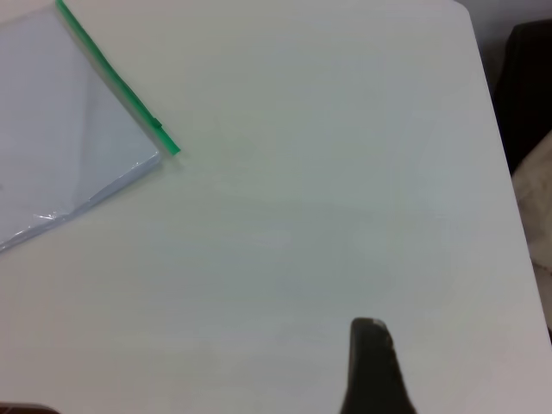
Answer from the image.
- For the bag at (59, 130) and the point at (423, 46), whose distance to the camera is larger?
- Farther: the point at (423, 46)
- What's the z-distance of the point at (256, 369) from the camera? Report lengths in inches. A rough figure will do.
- The depth is 18 in.
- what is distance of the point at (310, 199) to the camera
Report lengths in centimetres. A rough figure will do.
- I'd estimate 54 cm.
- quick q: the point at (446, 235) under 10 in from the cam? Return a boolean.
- False
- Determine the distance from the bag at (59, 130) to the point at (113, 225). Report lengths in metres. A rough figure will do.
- Close to 0.14 m.
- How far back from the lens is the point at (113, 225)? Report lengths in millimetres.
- I'd estimate 519 mm.
